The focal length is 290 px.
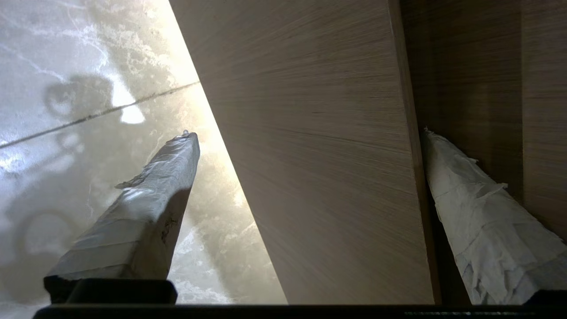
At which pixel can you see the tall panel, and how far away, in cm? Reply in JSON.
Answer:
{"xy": [487, 67], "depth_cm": 8.2}

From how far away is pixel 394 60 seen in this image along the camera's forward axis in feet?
0.310

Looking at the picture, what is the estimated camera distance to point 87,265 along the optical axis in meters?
0.065

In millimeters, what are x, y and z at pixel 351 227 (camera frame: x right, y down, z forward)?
(38, 38, 163)

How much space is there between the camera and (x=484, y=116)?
0.088 m

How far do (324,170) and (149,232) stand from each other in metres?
0.102

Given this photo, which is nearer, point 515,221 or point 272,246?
point 515,221

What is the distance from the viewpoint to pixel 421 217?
0.112 m

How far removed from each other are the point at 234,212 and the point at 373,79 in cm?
53.0

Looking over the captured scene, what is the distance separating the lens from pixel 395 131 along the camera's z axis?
0.341 ft

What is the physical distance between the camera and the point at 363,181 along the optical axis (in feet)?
0.439

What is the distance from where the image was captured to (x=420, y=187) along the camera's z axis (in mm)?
108

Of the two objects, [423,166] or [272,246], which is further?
[272,246]

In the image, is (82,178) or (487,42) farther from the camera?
(82,178)

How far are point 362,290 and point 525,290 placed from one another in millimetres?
136

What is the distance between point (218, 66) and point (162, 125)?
1.027 ft

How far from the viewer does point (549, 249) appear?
0.218ft

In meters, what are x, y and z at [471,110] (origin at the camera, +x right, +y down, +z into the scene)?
(0.060, -0.016, 0.092)
